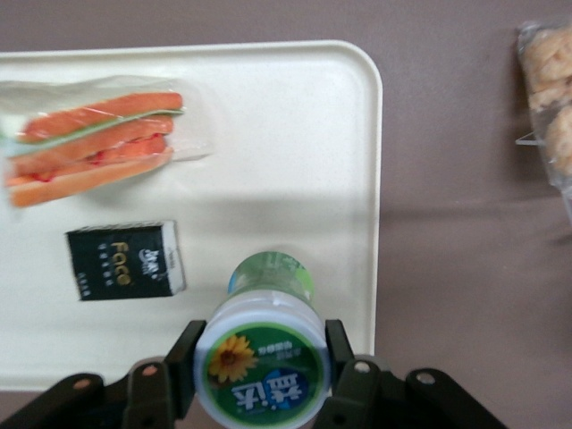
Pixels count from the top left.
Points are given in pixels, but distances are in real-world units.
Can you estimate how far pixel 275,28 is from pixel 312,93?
0.050 m
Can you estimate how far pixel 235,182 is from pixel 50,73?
0.153 m
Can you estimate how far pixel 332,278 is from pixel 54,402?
0.198 m
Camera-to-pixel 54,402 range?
0.092 m
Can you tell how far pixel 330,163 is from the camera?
0.249 m
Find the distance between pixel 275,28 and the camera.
0.235 m
